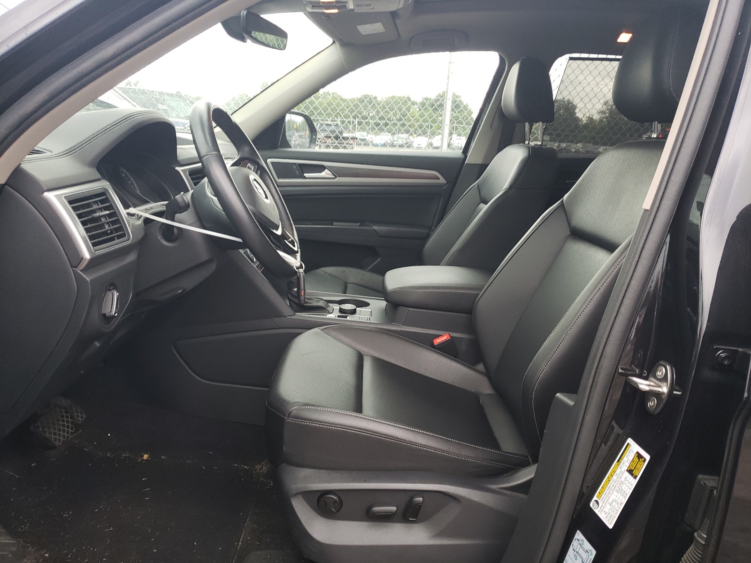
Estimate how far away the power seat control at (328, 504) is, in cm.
94.4
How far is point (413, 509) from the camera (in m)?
0.937
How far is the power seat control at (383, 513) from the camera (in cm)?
94.8
